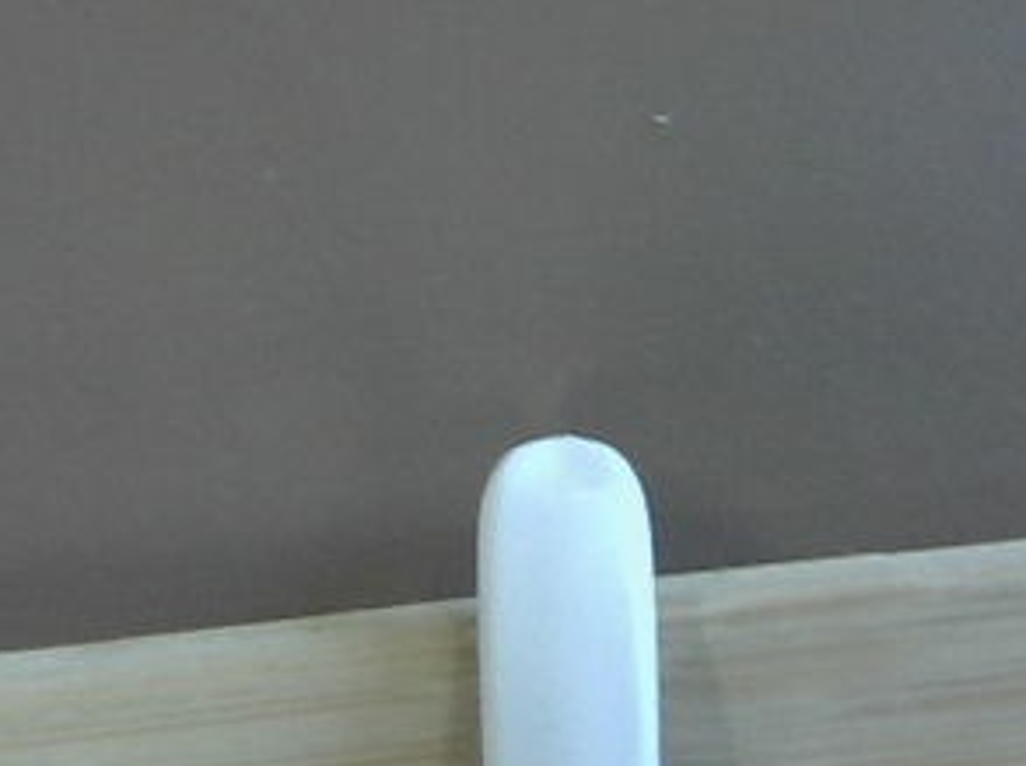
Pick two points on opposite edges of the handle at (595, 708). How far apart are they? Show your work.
True span ~ 1.7 cm
Endpoints: (481, 708), (660, 708)
Span in pixels = 660 - 481 = 179 px
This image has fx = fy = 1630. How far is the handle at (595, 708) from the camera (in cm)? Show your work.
Distance = focal length * true span / span in pixels = 1630 * 1.7 / 179 = 15.5 cm
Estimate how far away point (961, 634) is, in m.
0.166
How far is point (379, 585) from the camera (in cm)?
17.8
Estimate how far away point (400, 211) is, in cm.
18.4
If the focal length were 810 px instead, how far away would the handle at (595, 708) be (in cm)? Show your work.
Distance = focal length * true span / span in pixels = 810 * 1.7 / 179 = 7.7 cm
